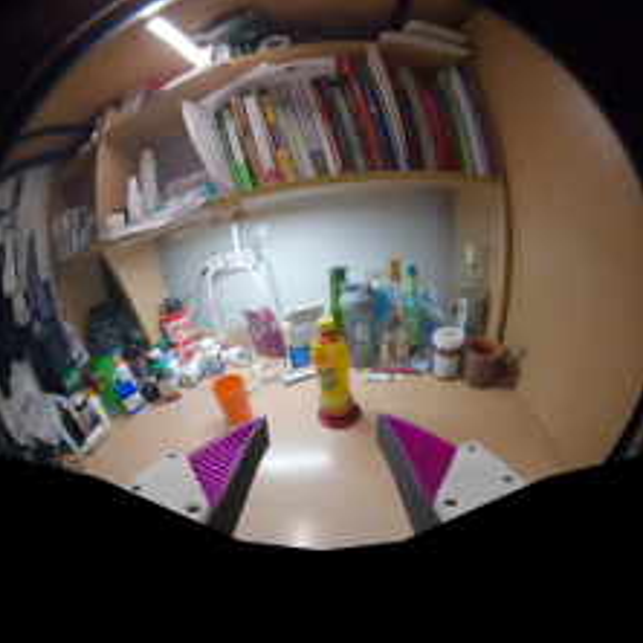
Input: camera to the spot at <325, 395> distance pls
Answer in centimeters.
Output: Roughly 46.7 cm from the viewpoint.
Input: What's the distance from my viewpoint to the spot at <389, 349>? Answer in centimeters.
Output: It's 63.0 cm away.
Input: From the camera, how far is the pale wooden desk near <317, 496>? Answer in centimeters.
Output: Looks like 34.0 cm.
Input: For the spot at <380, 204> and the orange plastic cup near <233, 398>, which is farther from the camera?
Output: The spot at <380, 204> is farther.
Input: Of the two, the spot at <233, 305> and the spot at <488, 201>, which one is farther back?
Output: The spot at <233, 305> is the more distant one.
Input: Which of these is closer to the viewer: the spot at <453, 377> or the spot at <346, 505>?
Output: The nearer one is the spot at <346, 505>.
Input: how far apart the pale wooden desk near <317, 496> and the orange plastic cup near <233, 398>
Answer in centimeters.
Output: Best guess: 26.0 cm.
